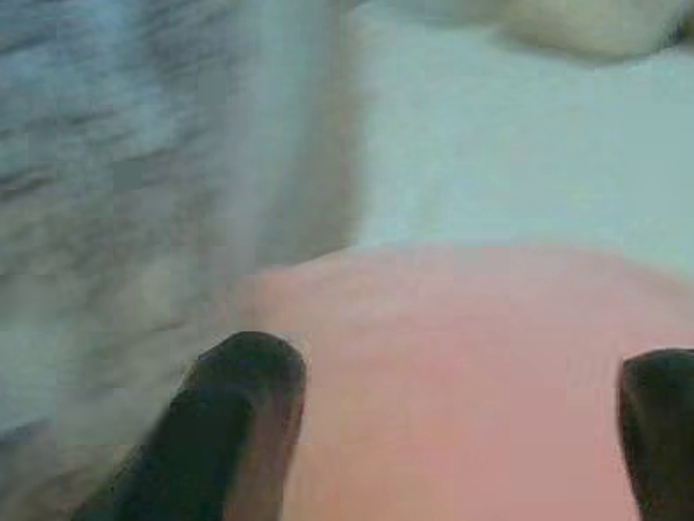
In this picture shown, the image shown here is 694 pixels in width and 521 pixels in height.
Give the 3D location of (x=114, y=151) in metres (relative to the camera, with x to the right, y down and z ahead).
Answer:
(-0.052, -0.024, 0.170)

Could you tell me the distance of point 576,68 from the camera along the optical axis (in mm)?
923

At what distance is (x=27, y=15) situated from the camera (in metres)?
0.143

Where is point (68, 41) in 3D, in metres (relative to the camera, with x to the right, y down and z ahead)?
(-0.057, -0.045, 0.157)

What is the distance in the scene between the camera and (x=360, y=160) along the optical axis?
0.686 meters

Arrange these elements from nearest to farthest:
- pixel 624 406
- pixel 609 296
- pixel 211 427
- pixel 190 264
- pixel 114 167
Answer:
pixel 211 427 < pixel 624 406 < pixel 114 167 < pixel 190 264 < pixel 609 296

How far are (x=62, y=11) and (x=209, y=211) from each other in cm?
8.7

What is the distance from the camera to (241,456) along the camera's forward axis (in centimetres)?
7.0

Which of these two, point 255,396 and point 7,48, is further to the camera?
point 7,48

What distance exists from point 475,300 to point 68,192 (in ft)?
0.629

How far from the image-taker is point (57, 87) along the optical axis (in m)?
0.149

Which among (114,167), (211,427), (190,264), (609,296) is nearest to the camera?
(211,427)

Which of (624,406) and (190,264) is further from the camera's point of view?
(190,264)

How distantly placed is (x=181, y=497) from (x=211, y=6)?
24.5 cm

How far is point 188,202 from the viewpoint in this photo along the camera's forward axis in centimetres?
21.4

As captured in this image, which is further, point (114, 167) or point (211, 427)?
point (114, 167)

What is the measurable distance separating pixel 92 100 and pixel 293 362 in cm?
9.1

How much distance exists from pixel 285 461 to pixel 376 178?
567mm

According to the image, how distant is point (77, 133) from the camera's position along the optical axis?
154 mm

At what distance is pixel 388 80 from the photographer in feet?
2.860

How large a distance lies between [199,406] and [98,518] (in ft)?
0.053

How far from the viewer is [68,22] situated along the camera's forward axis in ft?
0.517

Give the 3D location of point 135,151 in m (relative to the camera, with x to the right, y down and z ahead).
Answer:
(-0.051, -0.026, 0.182)
